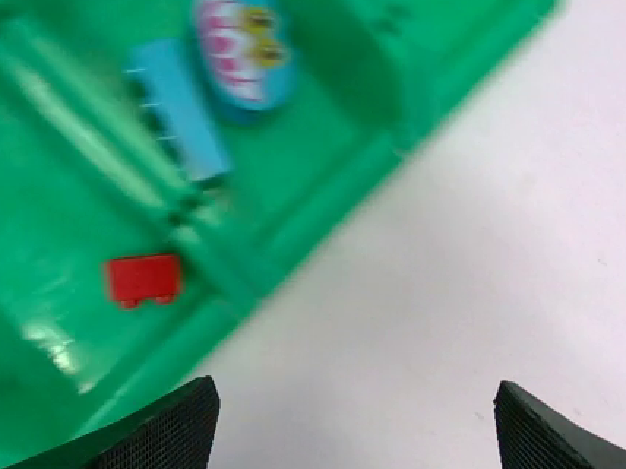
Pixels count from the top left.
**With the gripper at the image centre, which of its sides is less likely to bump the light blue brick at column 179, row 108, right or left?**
right

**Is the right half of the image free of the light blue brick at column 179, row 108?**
yes

